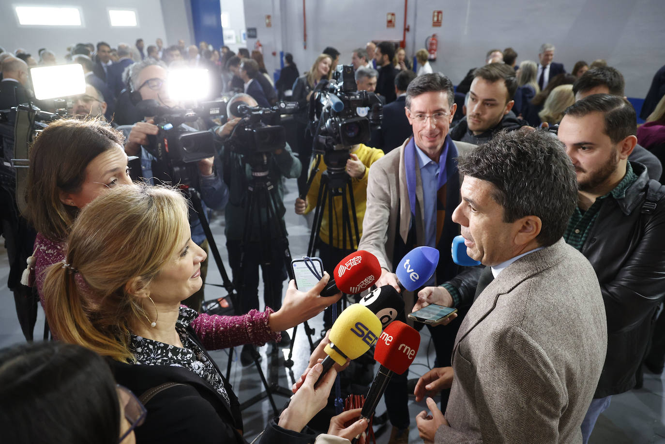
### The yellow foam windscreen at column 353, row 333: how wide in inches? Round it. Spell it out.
three inches

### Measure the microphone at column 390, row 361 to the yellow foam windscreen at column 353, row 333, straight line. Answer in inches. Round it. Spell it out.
three inches

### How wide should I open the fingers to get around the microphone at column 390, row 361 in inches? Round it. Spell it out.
three inches

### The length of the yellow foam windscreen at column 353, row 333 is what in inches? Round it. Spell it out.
four inches

